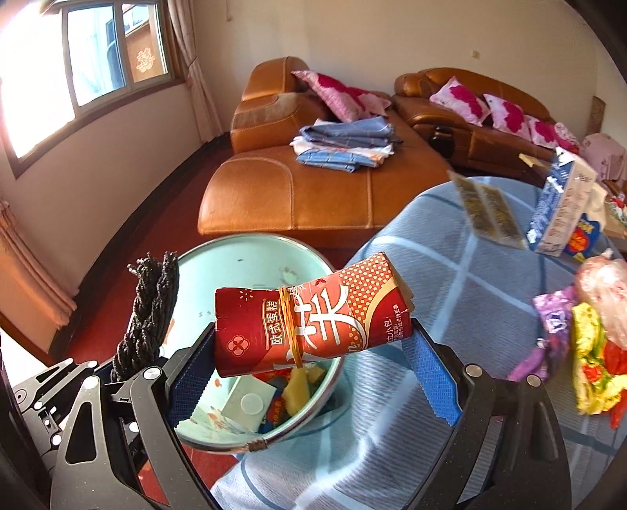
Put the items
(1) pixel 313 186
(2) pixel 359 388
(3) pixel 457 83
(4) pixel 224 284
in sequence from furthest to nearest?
(3) pixel 457 83, (1) pixel 313 186, (4) pixel 224 284, (2) pixel 359 388

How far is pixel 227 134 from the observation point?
238.9 centimetres

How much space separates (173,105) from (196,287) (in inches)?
87.32

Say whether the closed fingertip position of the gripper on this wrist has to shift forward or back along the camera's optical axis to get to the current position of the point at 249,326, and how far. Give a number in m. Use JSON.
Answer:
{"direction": "back", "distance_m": 0.026}

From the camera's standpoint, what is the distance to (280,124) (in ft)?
3.229

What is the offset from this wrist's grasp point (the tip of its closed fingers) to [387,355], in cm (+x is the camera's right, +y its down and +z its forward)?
(5.1, 2.9, 1.8)

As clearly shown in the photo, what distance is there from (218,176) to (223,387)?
2.695 feet

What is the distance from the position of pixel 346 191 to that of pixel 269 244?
557 millimetres

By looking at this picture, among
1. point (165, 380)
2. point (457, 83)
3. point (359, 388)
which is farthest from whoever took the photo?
point (457, 83)

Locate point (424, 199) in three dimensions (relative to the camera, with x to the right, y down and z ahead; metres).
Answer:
(0.141, -0.071, 0.269)

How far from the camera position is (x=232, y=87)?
2.006 meters

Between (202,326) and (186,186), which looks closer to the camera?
(202,326)

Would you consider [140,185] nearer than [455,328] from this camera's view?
No

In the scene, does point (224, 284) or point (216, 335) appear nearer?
point (216, 335)

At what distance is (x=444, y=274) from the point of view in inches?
7.37

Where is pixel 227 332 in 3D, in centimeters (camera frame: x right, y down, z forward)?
(-3.7, 3.3, 10.0)

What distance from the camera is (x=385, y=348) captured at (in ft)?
0.497

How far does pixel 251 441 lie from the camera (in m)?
0.120

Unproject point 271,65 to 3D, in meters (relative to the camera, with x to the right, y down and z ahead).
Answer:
(-0.241, -1.199, 1.148)

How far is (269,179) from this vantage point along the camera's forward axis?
0.825m

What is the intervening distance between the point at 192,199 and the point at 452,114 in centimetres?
204.0

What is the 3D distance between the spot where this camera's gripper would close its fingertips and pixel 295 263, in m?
0.140

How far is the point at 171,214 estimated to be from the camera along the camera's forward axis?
1.516 metres

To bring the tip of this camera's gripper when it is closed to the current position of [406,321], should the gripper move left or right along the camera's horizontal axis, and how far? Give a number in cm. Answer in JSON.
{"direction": "right", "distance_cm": 4.1}

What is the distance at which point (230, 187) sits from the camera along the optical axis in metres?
0.838

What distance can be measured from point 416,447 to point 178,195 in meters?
2.071

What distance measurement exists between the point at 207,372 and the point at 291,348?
39mm
